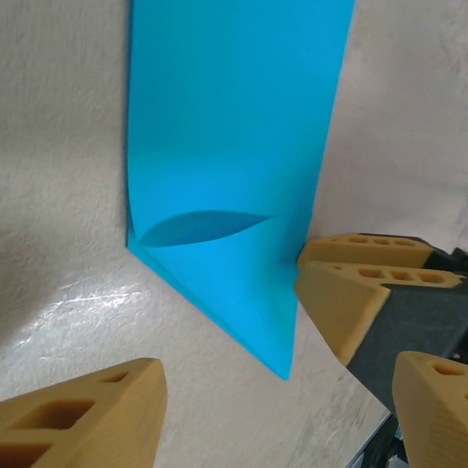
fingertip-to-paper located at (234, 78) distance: 9.3 centimetres
